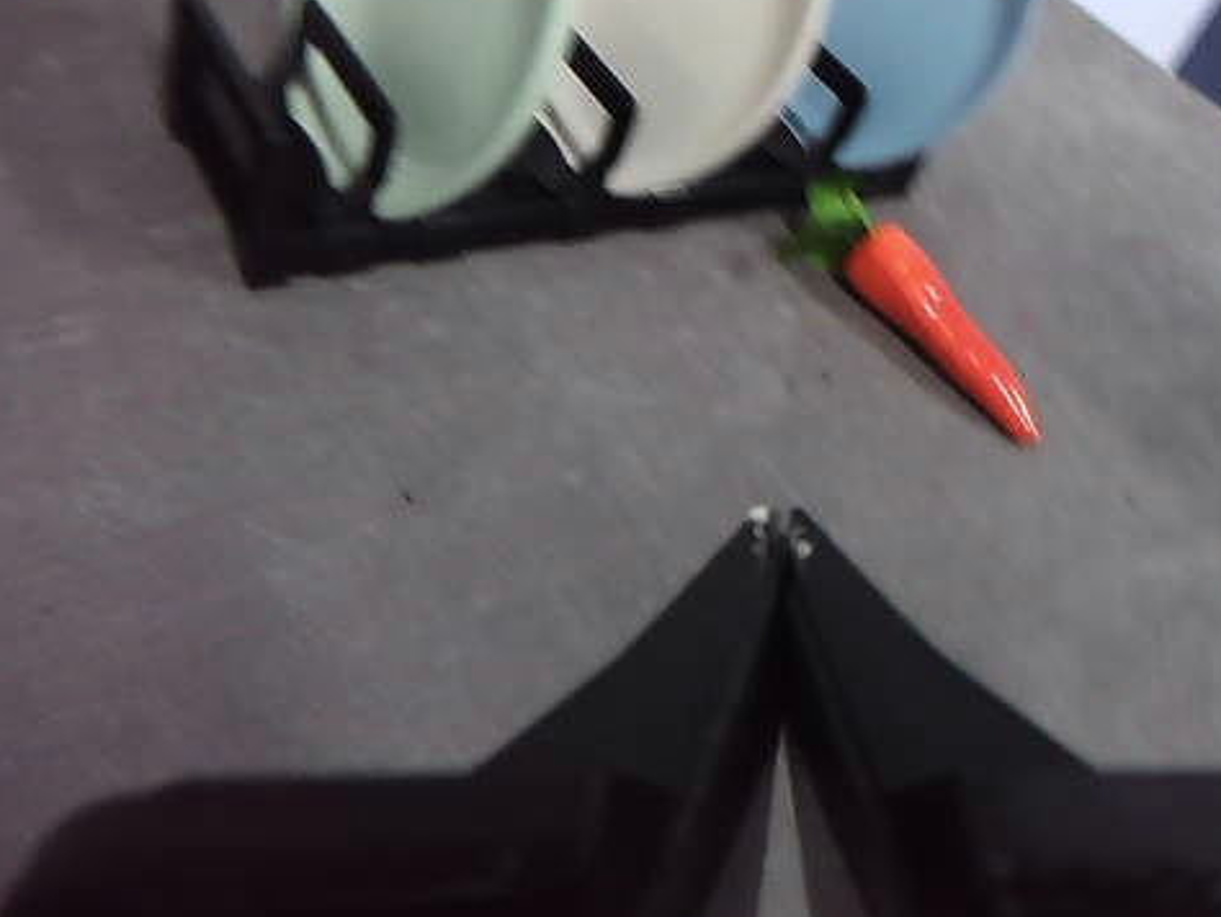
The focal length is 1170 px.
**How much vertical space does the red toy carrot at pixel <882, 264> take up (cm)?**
Roughly 3.6 centimetres

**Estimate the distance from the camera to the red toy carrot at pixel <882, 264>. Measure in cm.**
Roughly 61.8 centimetres

